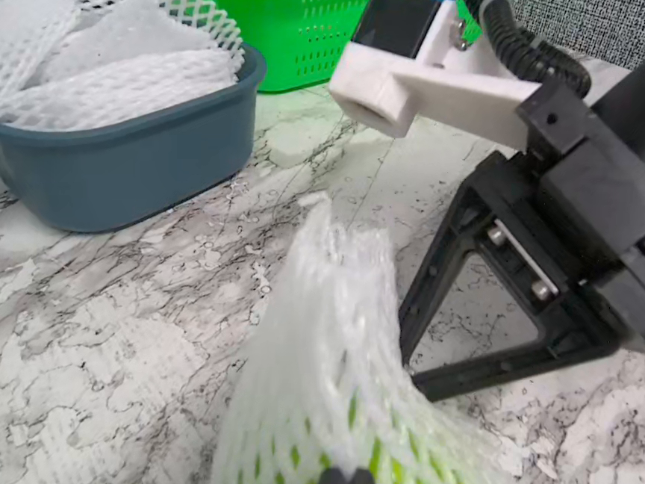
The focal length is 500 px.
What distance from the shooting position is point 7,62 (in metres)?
0.27

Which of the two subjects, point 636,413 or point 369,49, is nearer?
point 369,49

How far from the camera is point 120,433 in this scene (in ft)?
0.65

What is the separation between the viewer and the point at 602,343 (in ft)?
0.47

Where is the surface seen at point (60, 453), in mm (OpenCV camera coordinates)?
(-96, 72, 192)

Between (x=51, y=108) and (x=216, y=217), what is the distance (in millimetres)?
100

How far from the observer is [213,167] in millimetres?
303

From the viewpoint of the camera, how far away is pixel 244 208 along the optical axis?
30.6 centimetres

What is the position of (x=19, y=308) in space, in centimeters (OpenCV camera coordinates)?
(-14.0, 2.8, 23.8)

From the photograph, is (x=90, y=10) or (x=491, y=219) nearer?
(x=491, y=219)

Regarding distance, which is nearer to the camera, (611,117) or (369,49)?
(611,117)

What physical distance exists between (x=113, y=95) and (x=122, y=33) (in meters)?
0.04

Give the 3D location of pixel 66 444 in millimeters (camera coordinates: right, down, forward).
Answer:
(-95, 70, 194)

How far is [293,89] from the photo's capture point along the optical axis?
0.43 m

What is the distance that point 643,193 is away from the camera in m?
0.12

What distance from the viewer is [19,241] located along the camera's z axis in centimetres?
27.0

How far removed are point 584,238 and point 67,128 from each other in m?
0.24

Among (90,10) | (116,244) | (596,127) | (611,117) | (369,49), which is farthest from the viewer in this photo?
(90,10)

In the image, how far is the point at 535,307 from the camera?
0.15m

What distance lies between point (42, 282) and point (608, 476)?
0.861ft

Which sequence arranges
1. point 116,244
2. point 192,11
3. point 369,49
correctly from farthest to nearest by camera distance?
point 192,11 > point 116,244 > point 369,49

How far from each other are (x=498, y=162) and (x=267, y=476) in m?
0.11

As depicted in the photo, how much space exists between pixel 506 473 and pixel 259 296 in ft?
0.43
